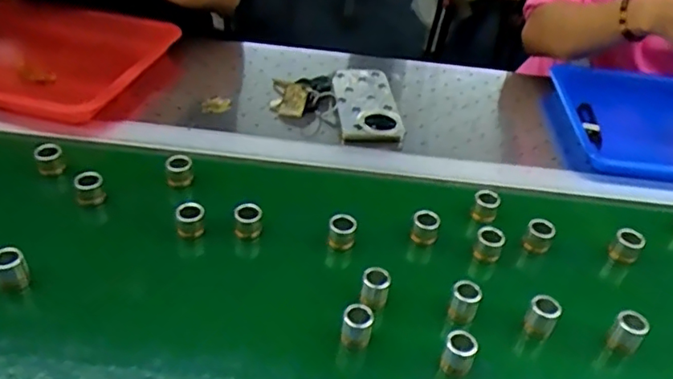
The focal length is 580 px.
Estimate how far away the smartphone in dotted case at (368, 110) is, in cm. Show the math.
Edges: (367, 69), (367, 141)
Physical span ≈ 9.2 cm
Span in pixels = 141 - 69 = 72 px
Depth = focal length * physical span / span in pixels = 580 * 9.2 / 72 = 74.1 cm
